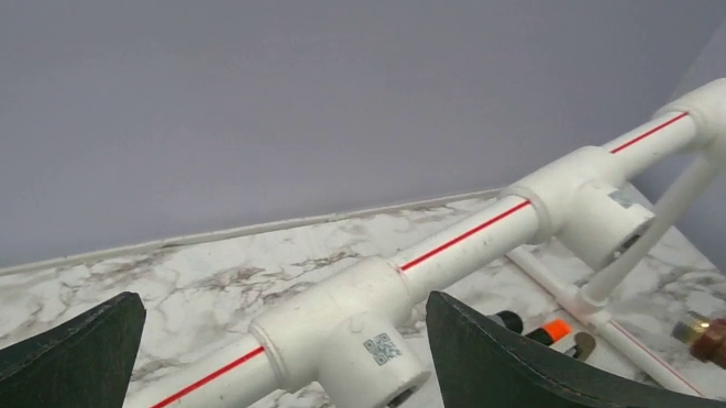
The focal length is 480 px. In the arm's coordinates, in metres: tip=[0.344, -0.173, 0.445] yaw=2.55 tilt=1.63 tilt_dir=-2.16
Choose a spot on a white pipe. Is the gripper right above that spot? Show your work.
White pipe: pixel (194, 398)
Where the gripper would land: (284, 363)
Offset right in the image ≈ -0.031 m
Offset up in the image ≈ -0.015 m
Image right, in the arm's axes = (cos(yaw), sin(yaw)) = (cos(2.55), sin(2.55)) = (-0.830, 0.558)
Image up, in the arm's axes = (-sin(yaw), cos(yaw)) = (-0.558, -0.830)
Move = offset right · image right + offset up · image up = -0.031 · (-0.830, 0.558) + (-0.015) · (-0.558, -0.830) = (0.034, -0.005) m
Target = tip + move = (0.344, -0.173) + (0.034, -0.005) = (0.378, -0.178) m
Distance to move = √(0.034² + (-0.005)²) = 0.034 m
Lined up (within 0.02 m)? 0.034 ≥ 0.02, so no
